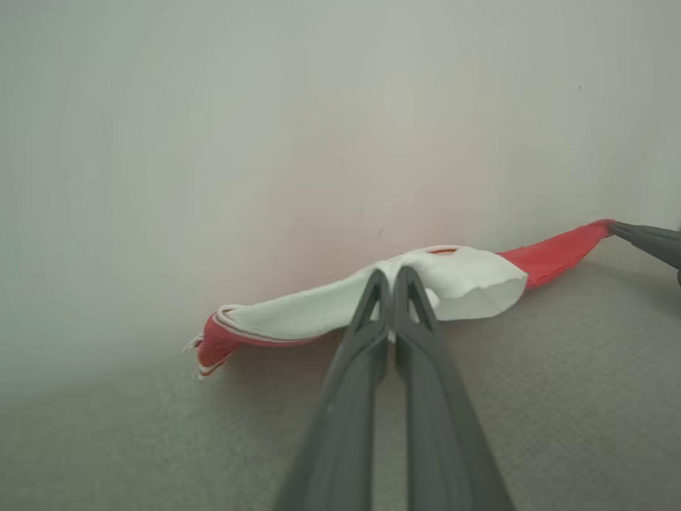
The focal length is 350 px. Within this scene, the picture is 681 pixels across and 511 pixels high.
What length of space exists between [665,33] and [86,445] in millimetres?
953

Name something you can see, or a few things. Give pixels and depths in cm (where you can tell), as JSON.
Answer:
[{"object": "garment", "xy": [473, 284]}, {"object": "pale wall", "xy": [286, 140], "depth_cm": 37.1}]

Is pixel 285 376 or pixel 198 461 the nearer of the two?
pixel 198 461

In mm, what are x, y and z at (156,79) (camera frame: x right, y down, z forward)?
(-149, -144, 308)

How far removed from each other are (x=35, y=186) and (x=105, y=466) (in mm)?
228

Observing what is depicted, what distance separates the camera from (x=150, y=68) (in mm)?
304

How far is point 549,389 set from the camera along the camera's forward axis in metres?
0.222

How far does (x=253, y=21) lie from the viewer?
1.057 feet

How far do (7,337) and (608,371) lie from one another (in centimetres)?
49.8

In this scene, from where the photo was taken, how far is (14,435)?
0.700 ft

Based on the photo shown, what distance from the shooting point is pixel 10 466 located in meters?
0.192

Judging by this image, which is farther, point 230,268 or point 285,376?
point 230,268

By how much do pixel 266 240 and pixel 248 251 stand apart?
23 mm

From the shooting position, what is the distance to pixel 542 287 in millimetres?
367

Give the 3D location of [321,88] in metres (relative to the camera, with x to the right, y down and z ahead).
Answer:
(-0.018, -0.171, 0.367)

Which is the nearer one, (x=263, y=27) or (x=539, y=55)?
(x=263, y=27)

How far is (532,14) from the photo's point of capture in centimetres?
45.6

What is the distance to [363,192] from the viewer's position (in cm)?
43.2
